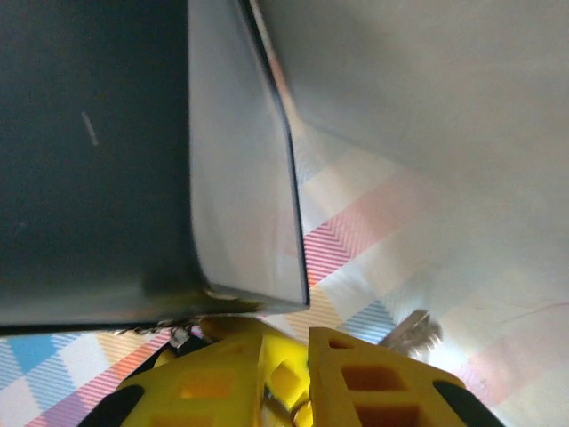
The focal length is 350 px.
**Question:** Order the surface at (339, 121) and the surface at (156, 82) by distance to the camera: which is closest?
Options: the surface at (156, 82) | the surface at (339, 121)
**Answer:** the surface at (156, 82)

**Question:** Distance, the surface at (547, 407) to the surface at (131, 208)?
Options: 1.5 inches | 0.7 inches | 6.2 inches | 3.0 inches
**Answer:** 6.2 inches

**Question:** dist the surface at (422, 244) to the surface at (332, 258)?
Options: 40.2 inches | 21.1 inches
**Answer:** 21.1 inches

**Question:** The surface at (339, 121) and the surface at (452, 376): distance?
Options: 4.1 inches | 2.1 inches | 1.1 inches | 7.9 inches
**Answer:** 4.1 inches

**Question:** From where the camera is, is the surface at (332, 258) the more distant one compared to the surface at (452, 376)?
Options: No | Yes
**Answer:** Yes

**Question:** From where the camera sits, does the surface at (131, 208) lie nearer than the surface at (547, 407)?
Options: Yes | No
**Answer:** Yes

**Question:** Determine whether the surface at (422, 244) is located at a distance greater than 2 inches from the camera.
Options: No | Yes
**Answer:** Yes

